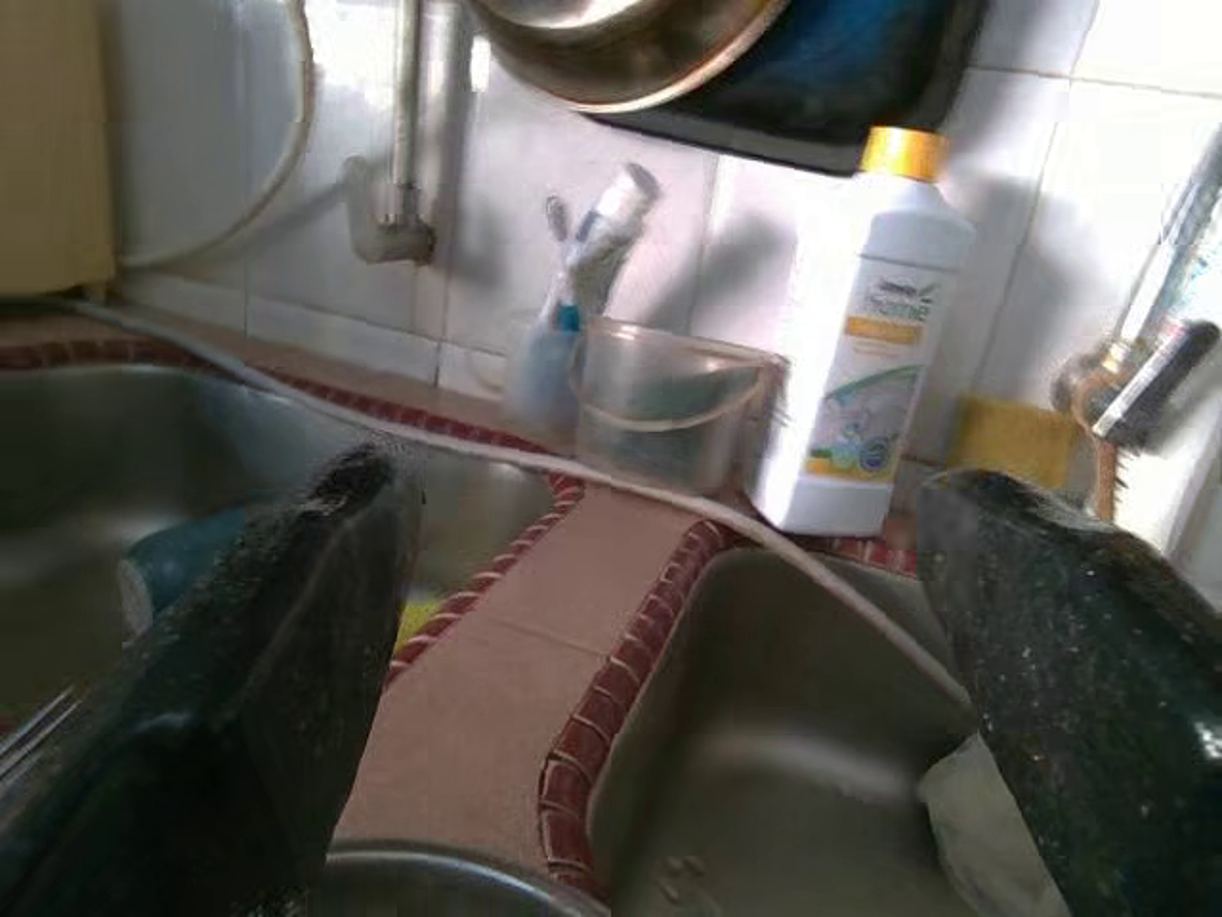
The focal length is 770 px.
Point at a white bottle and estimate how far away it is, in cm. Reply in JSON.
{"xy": [871, 287], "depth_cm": 39.8}
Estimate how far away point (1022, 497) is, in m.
0.09
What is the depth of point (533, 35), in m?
0.45
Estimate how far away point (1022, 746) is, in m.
0.08
